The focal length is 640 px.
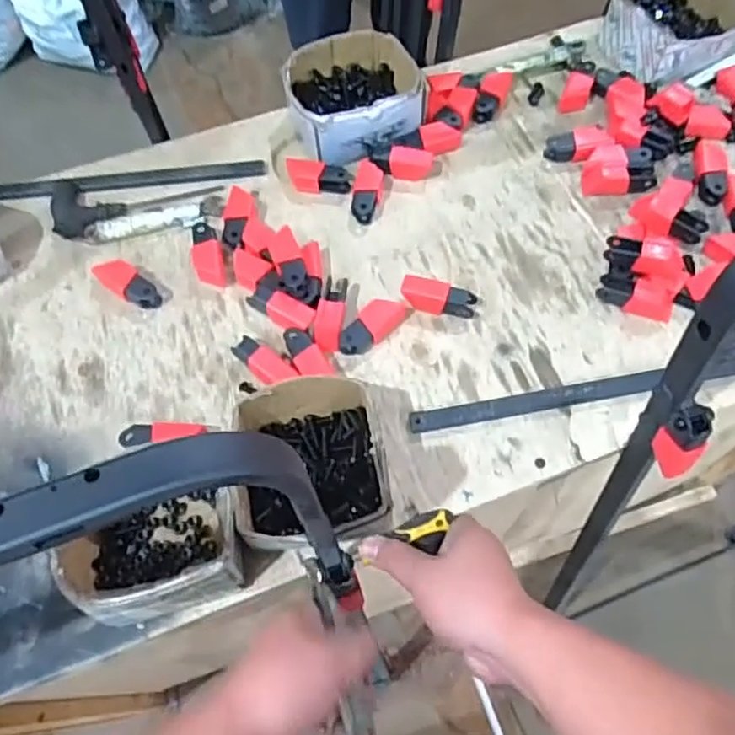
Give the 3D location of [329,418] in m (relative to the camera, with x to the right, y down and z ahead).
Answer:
(-0.039, 0.054, 0.677)

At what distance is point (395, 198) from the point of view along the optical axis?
847 mm

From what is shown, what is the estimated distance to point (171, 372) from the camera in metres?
0.729

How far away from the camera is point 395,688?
122.5cm

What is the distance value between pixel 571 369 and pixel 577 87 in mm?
472

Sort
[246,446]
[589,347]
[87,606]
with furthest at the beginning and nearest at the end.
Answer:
[589,347] → [87,606] → [246,446]

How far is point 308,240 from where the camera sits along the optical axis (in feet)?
2.632

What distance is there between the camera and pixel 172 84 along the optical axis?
2.188 metres

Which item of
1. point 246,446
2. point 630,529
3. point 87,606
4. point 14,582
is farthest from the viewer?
point 630,529

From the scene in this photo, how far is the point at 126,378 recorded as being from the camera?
2.390 ft

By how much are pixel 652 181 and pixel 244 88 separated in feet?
6.301

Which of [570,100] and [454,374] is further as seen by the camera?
[570,100]

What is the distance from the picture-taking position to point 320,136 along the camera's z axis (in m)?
0.823

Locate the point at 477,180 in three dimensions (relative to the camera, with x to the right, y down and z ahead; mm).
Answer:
(148, -251, 868)

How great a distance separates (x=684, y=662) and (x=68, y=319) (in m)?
1.299

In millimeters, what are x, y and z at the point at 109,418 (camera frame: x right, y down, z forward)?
(-283, 56, 708)

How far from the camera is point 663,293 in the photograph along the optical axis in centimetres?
74.4

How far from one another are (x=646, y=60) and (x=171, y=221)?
2.315 ft

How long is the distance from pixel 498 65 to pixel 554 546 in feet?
2.937

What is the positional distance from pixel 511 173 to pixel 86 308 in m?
0.576

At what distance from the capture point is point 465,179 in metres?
0.867

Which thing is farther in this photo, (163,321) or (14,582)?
(163,321)

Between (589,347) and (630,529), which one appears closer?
(589,347)
